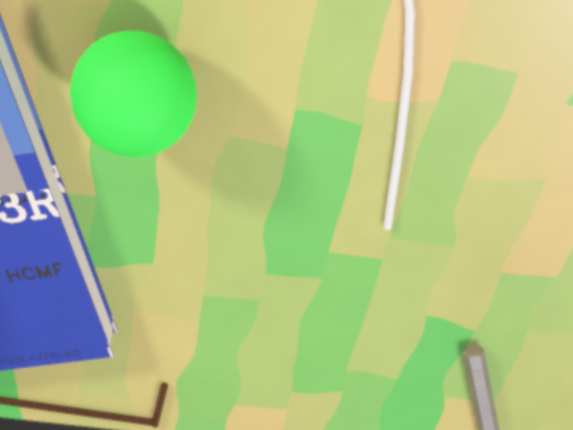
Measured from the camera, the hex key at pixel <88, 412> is 44.3 cm away.
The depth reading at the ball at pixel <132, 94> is 30.3 cm.
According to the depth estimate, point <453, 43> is 33.5 cm from the camera.
